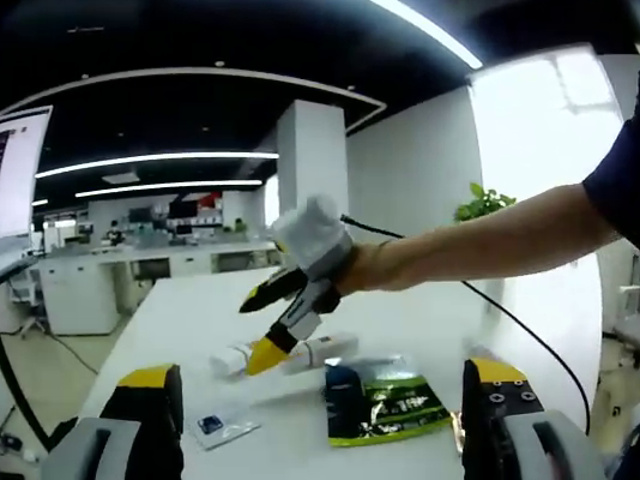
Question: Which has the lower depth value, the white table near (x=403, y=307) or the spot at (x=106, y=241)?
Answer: the white table near (x=403, y=307)

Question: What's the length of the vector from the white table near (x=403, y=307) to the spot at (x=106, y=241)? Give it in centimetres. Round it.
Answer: 565 cm

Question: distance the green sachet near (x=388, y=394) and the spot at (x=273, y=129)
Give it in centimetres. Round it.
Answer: 423 cm

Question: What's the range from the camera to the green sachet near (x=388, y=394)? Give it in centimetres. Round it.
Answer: 23 cm

